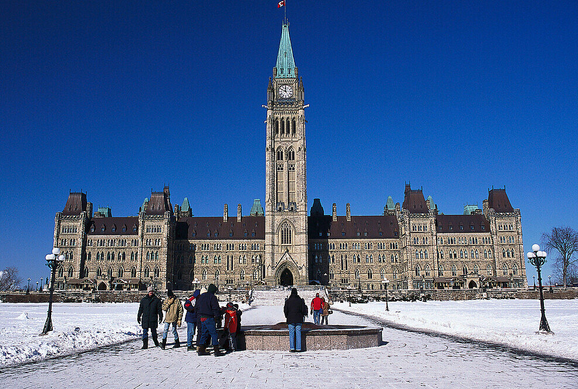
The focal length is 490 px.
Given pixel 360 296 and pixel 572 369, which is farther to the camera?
pixel 360 296

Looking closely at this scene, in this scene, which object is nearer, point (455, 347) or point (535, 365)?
point (535, 365)

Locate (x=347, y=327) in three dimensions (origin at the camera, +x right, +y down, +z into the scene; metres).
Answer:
(2.10, 4.83, 17.97)

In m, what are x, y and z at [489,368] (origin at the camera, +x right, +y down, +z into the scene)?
(4.92, 4.27, 12.20)

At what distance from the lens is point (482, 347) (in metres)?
16.6

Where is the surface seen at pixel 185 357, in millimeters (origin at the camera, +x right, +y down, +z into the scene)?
(-2970, 4673, 14209)

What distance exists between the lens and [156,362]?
1310cm

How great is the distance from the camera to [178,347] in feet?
54.0

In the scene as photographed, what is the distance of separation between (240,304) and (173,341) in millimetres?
38888

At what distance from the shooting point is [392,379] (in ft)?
35.5

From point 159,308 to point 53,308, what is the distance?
3583 cm

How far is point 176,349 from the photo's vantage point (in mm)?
15843

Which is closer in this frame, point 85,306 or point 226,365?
point 226,365

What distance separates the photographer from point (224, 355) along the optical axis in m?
14.5

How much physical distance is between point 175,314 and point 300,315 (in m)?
4.96

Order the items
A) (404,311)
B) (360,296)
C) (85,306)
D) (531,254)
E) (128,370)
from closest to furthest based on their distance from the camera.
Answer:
(128,370) → (531,254) → (404,311) → (85,306) → (360,296)

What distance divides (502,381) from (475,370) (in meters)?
1.37

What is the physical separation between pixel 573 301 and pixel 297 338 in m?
53.2

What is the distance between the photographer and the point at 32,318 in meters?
30.8

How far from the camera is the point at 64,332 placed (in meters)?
19.1

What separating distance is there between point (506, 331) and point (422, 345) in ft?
18.1

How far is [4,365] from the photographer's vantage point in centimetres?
1299

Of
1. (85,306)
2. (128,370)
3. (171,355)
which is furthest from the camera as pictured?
(85,306)
